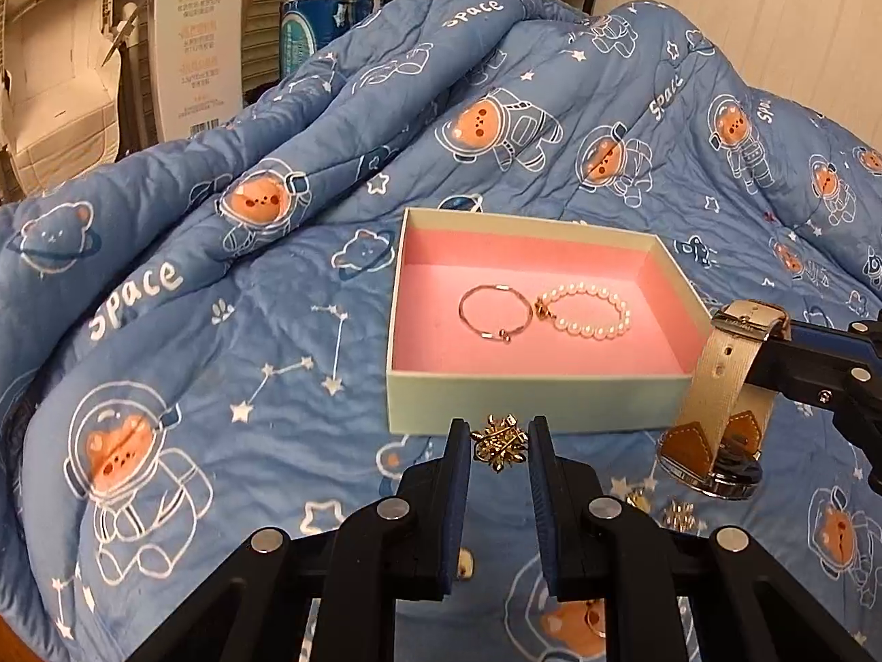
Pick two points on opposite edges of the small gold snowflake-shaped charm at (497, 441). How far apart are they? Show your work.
Physical size ≈ 1.6 cm
Opposite edges: (487, 418), (508, 466)
Apparent size = √((508 - 487)² + (466 - 418)²) = 52 px
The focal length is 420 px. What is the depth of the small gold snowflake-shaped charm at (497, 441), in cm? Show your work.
Depth = focal length · physical size / apparent size = 420 · 1.6 / 52 = 12.9 cm
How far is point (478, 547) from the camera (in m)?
0.167
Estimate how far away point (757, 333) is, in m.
0.102
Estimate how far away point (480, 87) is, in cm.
39.8
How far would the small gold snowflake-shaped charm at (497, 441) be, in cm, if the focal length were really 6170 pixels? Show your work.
Depth = focal length · physical size / apparent size = 6170 · 1.6 / 52 = 189.8 cm
